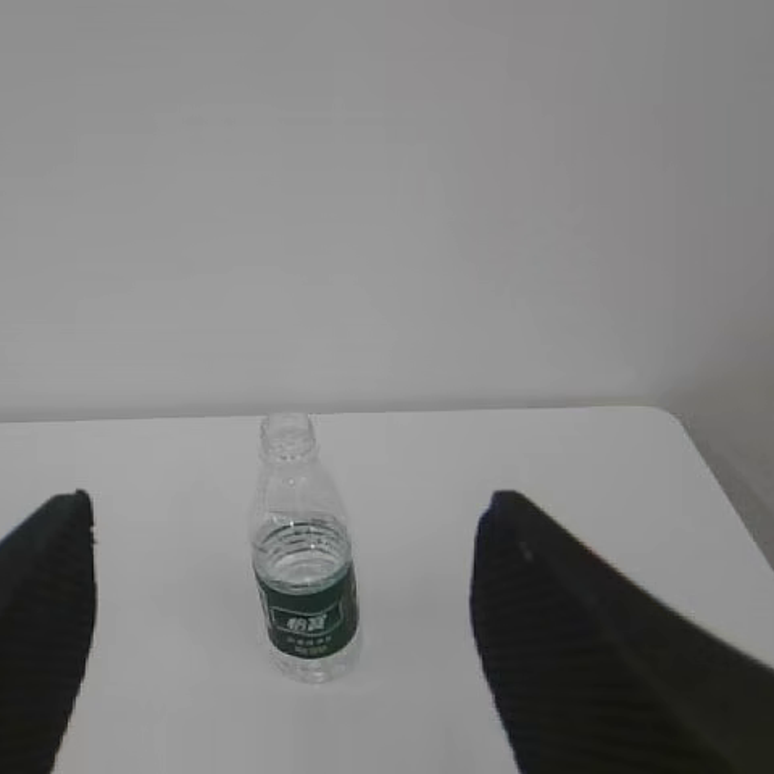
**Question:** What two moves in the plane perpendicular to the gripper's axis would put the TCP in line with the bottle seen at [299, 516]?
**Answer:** Right by 1.5 centimeters, down by 18.5 centimeters.

